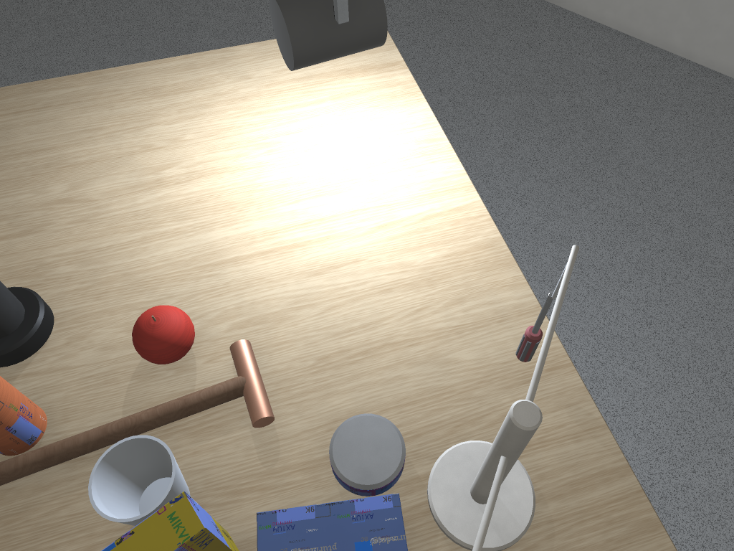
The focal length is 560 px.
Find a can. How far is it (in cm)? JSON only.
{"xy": [367, 454], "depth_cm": 61.7}
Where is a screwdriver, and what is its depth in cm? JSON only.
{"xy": [532, 334], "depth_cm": 63.3}
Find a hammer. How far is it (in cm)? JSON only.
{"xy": [154, 418], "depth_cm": 65.6}
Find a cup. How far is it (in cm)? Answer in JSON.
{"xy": [135, 480], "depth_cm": 60.8}
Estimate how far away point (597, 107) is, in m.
2.44
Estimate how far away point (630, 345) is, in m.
1.77
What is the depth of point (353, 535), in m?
0.53
